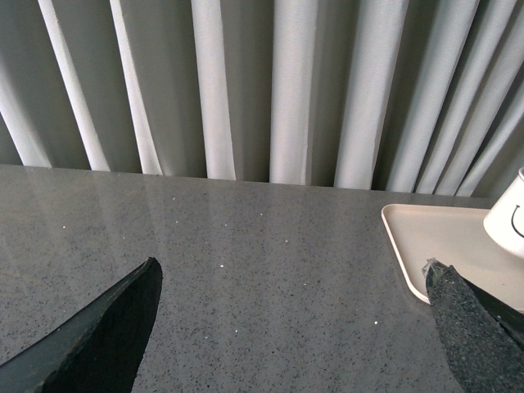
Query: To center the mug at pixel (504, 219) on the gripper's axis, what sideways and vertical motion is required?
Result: Right: 289mm, then down: 147mm.
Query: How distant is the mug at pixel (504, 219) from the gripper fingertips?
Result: 412mm.
